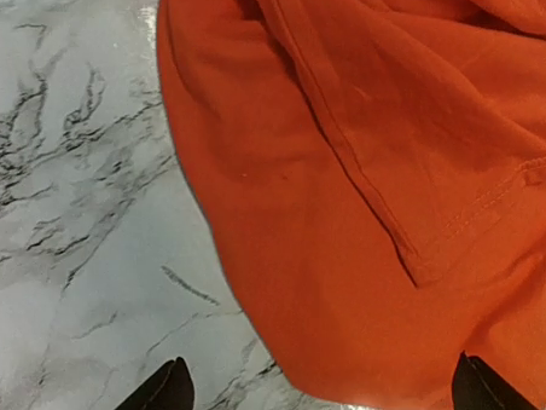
Do we move right or left to line up with the orange cloth at x=399, y=145?
=> right
What is the up/down distance the TCP must travel in the tool frame to align with the orange cloth at x=399, y=145, in centimeters? Digits only. Use signs: + is up.
=> 2.2
How far is it, along the gripper's heading, from the fingertips to the orange cloth at x=399, y=145, in centimeters? Digits only.
=> 10.6
